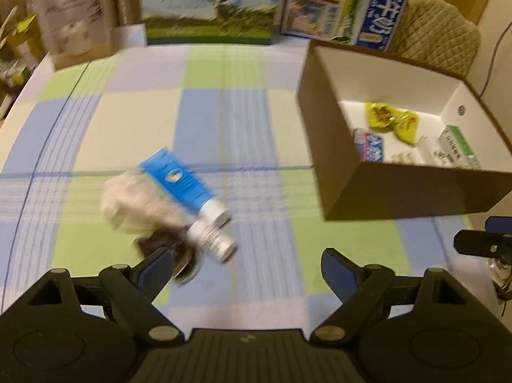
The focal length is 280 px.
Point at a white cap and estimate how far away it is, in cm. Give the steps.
Position in the image: (213, 212)
Opposite edges: (204, 203), (224, 223)
Size in the image = sqrt((224 - 204)^2 + (223 - 203)^2) = 28 px
Real size ≈ 3.2 cm
Depth = focal length * real size / size in the image = 280 * 3.2 / 28 = 32.0 cm
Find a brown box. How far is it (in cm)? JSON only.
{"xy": [355, 188], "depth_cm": 28.3}
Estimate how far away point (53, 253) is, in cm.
27.8
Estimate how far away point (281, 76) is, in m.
0.511
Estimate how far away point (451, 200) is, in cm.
32.1
